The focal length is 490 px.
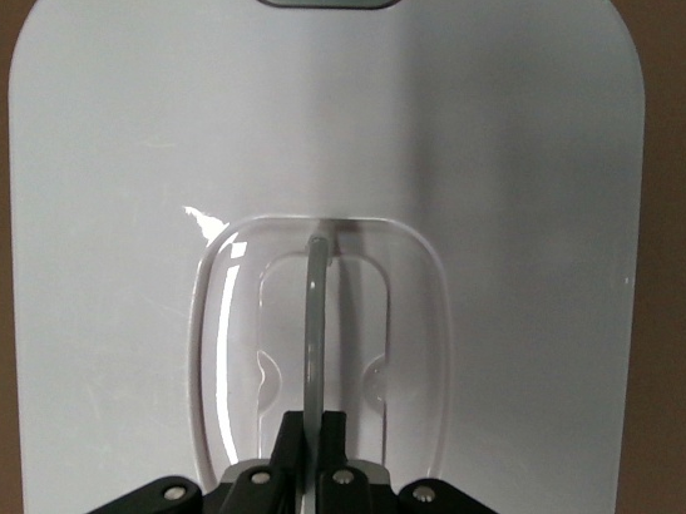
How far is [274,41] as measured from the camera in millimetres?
182

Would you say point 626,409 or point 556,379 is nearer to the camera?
point 556,379

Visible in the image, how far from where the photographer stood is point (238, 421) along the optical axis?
0.639 feet

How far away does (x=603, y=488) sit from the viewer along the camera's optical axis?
0.196 metres

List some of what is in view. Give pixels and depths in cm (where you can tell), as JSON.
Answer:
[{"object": "white lid", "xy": [127, 203], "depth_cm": 18.8}, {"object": "upright clear handle", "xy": [314, 316]}]

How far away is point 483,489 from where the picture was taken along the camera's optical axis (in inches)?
7.72

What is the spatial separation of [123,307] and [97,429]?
0.162ft

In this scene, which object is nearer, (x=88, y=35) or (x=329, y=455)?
(x=329, y=455)

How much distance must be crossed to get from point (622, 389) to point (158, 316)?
0.188 m

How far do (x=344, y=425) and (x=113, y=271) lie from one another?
108 millimetres

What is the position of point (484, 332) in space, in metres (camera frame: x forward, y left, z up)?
(0.191, -0.056, -0.030)

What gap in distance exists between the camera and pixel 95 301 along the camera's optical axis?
189 millimetres

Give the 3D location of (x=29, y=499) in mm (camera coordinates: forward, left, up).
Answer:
(186, 121, -94)

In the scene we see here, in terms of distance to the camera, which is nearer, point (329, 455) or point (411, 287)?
point (329, 455)

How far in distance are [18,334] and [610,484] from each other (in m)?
0.242

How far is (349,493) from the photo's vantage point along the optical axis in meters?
0.111

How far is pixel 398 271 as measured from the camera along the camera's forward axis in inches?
7.49

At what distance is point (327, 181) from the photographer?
0.614 feet
